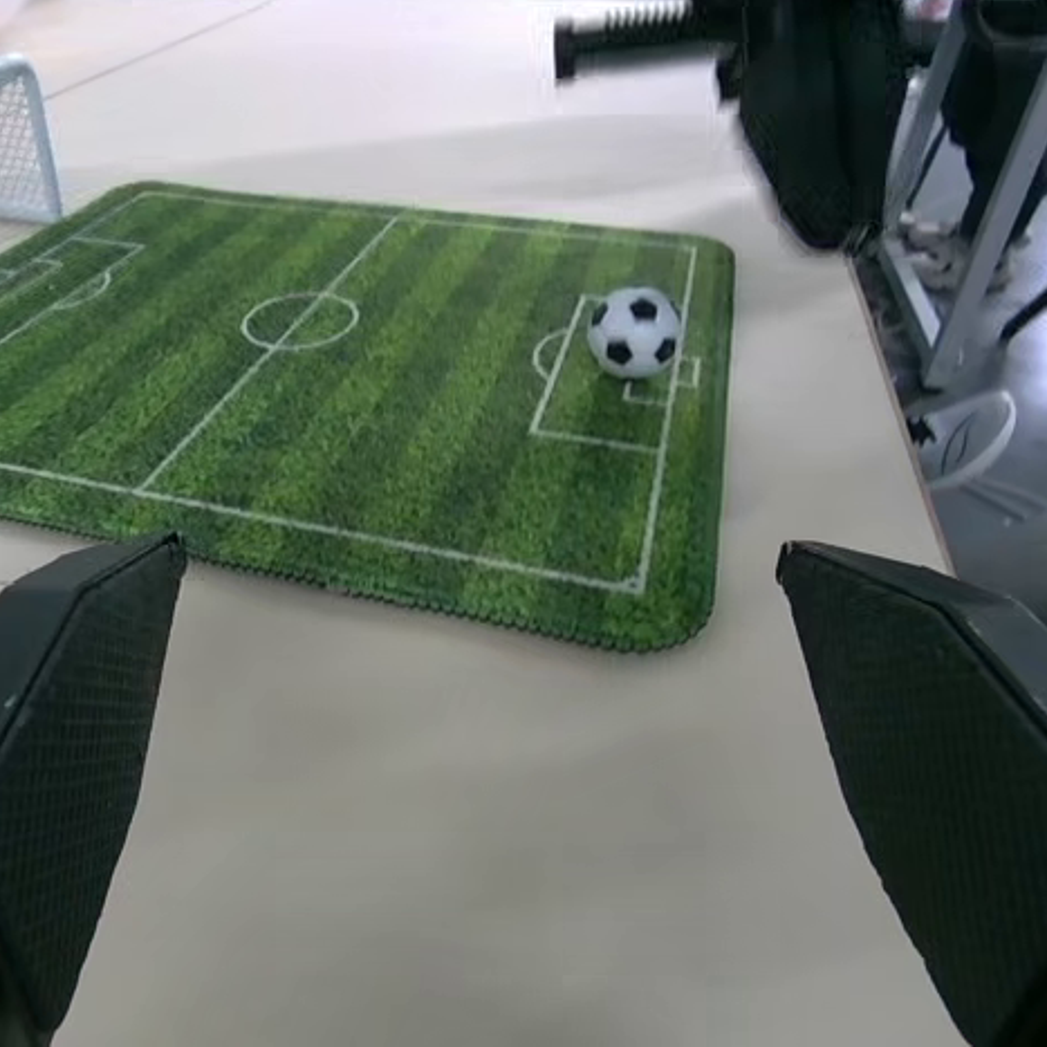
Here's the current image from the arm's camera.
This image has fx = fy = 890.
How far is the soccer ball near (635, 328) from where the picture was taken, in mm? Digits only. 210
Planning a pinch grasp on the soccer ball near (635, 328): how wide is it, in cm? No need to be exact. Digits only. 2
